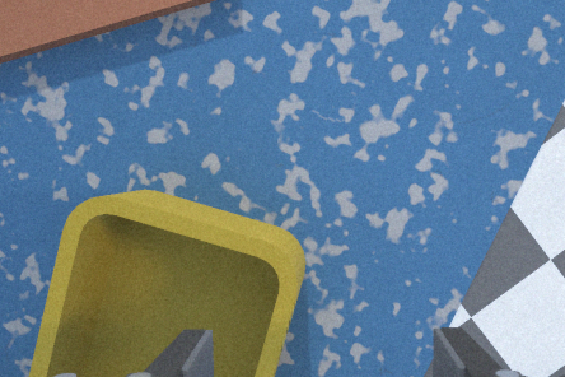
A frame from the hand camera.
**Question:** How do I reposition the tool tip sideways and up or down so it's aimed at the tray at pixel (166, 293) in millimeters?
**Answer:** 57 left; 4 up

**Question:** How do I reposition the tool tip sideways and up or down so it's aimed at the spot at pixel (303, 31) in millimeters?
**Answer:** 7 left; 96 up

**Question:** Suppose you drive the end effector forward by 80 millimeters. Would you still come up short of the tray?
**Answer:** No

